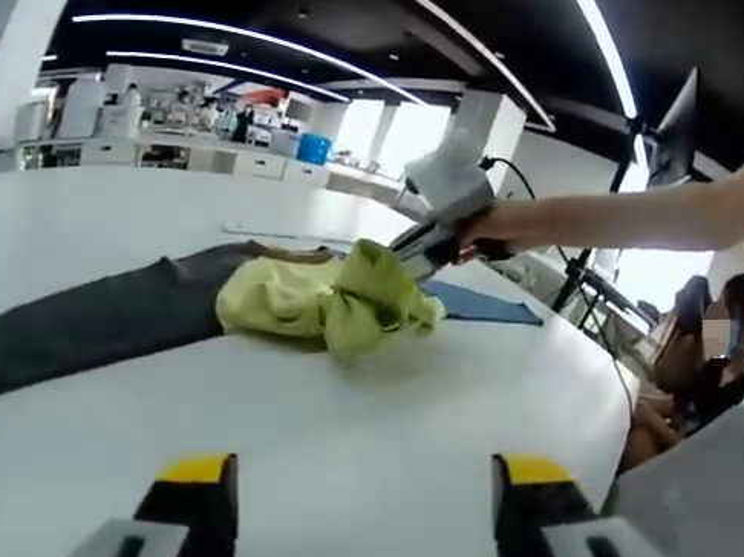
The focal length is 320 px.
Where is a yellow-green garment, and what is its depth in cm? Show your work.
Position in the image: (348, 303)
Endpoints: (223, 323), (418, 290)
Size in pixels = √((418 - 223)² + (323 - 290)²) = 198 px
Real size ≈ 17.5 cm
Depth = focal length × real size / size in pixels = 320 × 17.5 / 198 = 28.3 cm
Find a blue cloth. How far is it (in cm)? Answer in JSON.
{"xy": [464, 303], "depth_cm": 53.1}
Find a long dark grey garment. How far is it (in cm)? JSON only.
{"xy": [155, 308], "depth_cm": 24.9}
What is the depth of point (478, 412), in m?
0.287
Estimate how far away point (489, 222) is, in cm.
29.2
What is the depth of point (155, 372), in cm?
19.8
